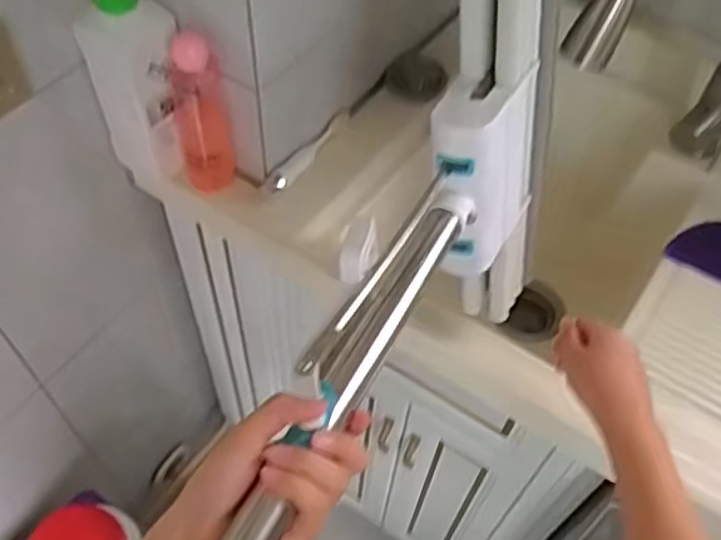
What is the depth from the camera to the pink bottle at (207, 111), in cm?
78.2
